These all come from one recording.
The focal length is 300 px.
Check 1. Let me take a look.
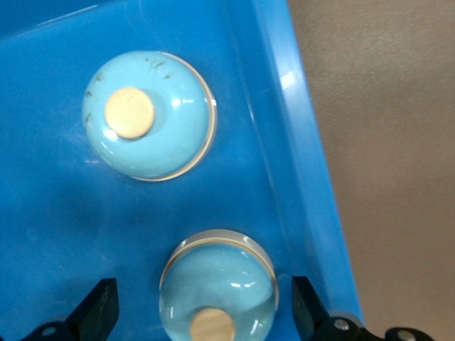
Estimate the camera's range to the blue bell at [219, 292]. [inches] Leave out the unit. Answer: 5.2
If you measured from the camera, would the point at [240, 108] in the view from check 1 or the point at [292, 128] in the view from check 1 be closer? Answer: point at [292, 128] in the view from check 1
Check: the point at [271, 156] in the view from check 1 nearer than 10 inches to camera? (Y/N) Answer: Y
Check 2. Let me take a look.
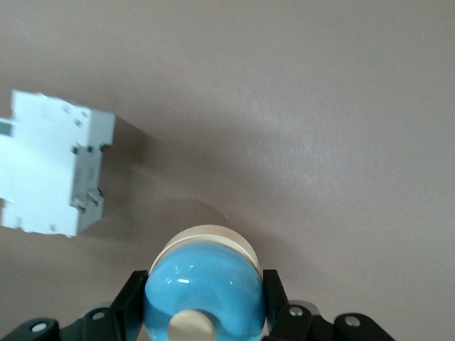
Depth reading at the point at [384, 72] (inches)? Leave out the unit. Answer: 7.5
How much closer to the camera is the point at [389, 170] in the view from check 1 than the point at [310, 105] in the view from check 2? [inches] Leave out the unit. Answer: 1.3
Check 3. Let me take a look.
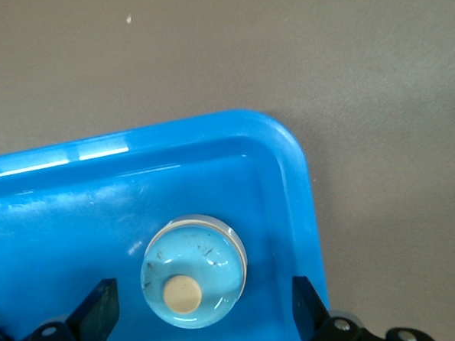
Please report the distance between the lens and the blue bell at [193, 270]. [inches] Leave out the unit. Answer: 6.0
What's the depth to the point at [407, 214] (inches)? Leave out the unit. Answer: 7.1
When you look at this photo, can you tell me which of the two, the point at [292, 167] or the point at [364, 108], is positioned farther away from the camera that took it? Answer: point at [364, 108]
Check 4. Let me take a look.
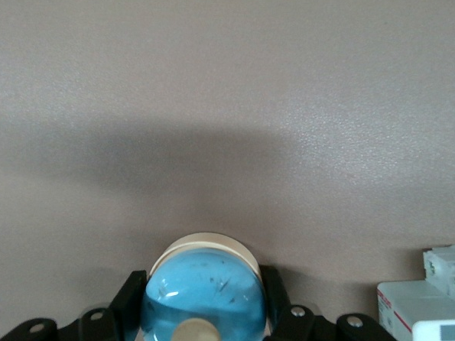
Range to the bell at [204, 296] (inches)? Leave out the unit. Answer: 4.7
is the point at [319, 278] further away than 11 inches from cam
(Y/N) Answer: N
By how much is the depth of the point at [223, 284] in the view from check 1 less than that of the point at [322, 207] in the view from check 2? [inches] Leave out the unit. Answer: 2.6
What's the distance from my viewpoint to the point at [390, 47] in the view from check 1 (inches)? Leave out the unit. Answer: 6.0
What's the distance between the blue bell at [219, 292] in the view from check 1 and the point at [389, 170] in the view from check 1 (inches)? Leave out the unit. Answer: 4.3
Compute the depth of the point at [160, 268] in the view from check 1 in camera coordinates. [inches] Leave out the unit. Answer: 6.7
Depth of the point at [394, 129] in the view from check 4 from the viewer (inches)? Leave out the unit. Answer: 5.6
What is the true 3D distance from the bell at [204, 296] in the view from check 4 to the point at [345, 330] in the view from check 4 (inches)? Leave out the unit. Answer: 2.1
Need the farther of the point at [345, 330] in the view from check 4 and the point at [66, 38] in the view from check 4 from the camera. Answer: point at [66, 38] in the view from check 4
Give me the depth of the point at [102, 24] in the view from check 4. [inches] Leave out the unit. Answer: 6.0
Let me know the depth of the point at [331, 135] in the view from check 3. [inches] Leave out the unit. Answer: 7.1
